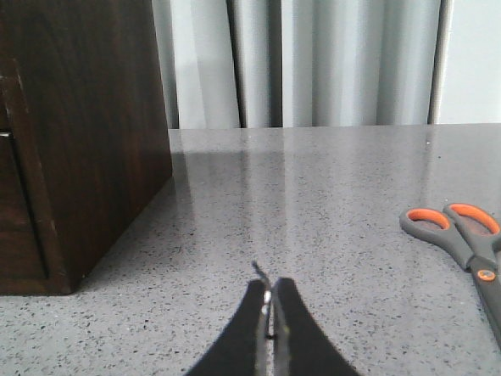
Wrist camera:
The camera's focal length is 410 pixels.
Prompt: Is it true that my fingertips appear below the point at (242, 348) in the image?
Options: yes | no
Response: no

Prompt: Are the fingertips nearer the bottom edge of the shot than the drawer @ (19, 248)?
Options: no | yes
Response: yes

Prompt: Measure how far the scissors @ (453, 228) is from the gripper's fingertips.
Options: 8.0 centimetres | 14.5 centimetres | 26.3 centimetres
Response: 26.3 centimetres

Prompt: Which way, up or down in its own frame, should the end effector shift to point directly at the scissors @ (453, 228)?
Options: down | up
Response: down

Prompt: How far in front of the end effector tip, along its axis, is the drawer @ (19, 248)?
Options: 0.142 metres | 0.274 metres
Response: 0.142 metres

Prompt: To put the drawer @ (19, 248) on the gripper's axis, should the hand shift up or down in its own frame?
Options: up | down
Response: down

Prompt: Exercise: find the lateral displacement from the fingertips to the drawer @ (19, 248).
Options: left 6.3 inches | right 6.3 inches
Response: left 6.3 inches

